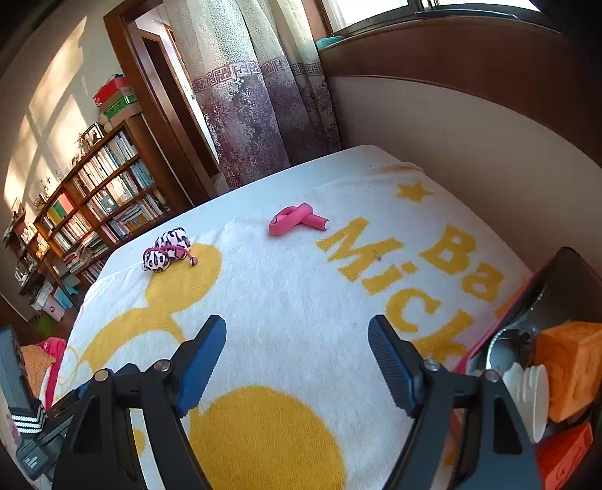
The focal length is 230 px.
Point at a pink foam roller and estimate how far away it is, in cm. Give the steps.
Position in the image: (297, 221)
Endpoints: (270, 222), (319, 216)
Size in the image = √((319 − 270)² + (222 − 216)²) = 49 px
Physical size ≈ 6.8 cm
Depth = focal length × physical size / size in the image = 230 × 6.8 / 49 = 31.9 cm
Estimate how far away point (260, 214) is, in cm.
37.3
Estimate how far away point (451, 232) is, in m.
0.221
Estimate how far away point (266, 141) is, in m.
0.636
